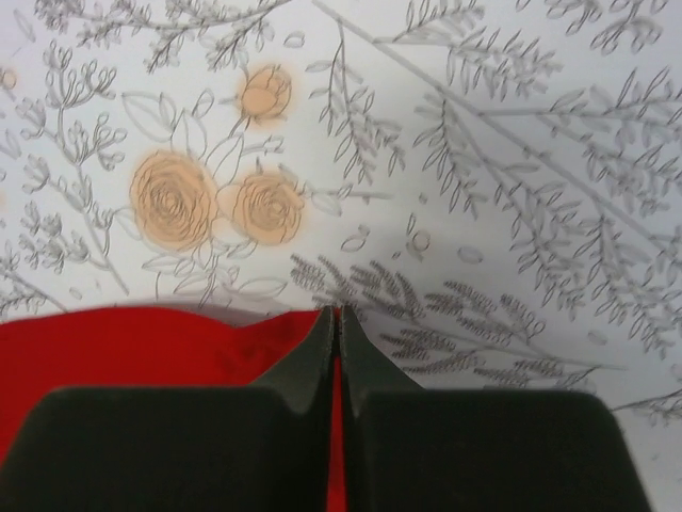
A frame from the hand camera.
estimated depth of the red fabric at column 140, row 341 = 17.8 cm.
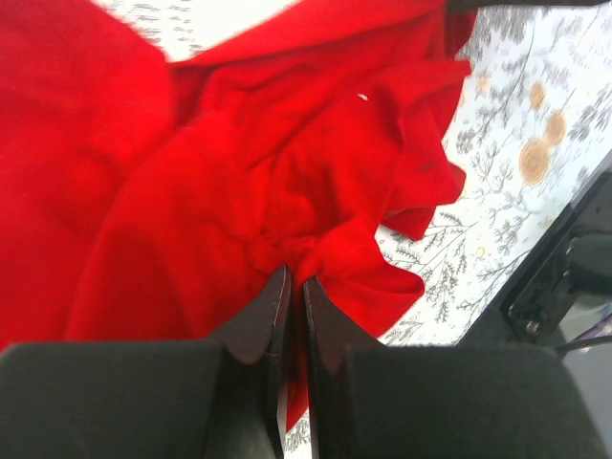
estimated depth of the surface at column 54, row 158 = 16.6 cm.
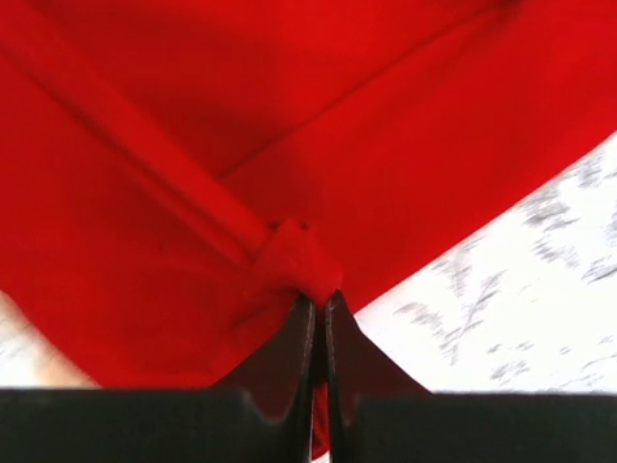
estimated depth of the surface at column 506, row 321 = 23.8 cm.
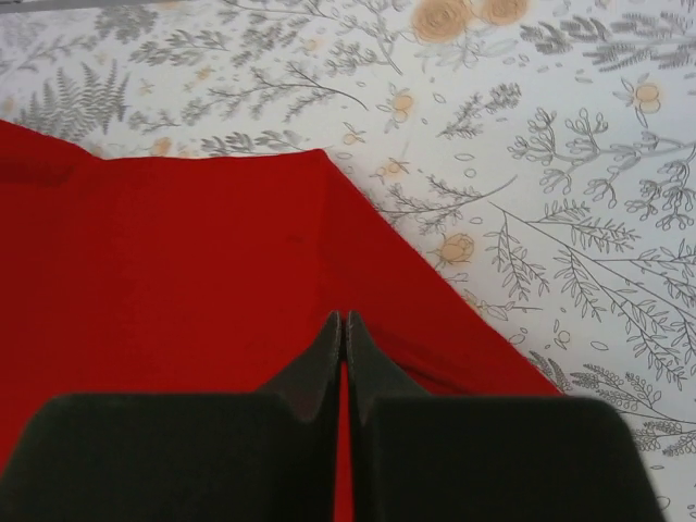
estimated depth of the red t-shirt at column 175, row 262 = 29.5 cm.
